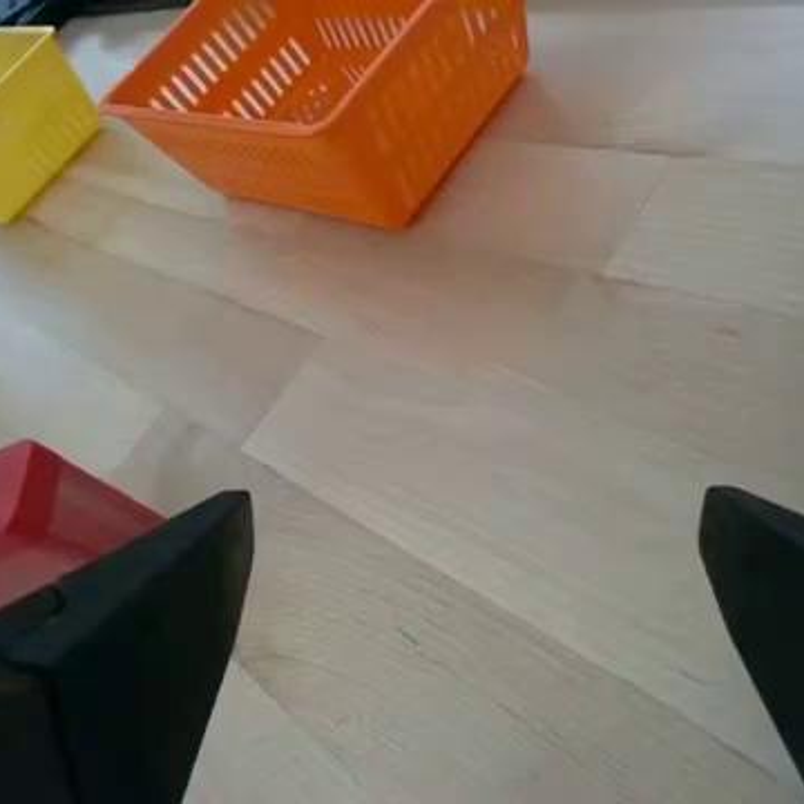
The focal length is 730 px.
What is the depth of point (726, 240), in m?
0.191
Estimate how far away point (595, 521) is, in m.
0.165
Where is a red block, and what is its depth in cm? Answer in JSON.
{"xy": [50, 517], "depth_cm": 18.1}
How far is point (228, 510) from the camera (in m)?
0.097
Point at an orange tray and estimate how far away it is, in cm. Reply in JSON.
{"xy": [253, 74], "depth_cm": 33.1}
